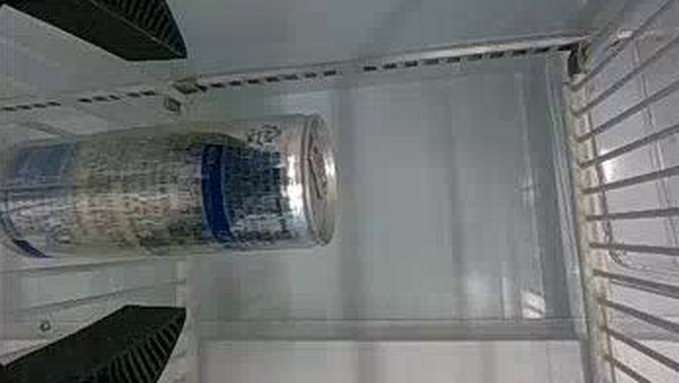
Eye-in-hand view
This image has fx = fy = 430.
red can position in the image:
not in view
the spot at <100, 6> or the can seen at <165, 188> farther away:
the can seen at <165, 188>
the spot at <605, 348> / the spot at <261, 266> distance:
23 cm
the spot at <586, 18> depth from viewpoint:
24 cm
